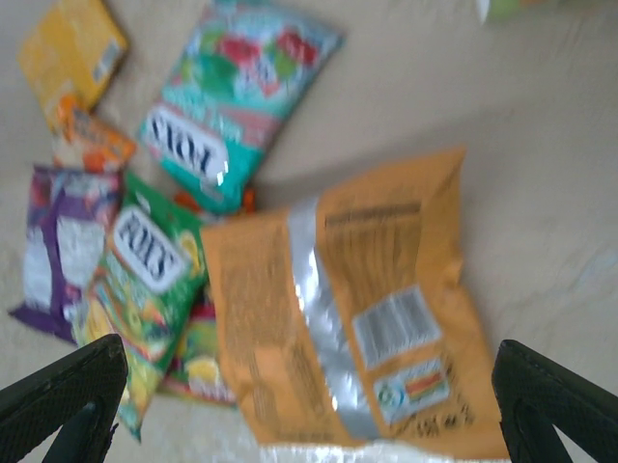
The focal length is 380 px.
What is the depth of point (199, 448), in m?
0.298
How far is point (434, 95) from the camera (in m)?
0.244
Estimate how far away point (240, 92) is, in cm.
27.2
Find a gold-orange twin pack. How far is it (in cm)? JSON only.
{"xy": [337, 299], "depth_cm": 18.9}
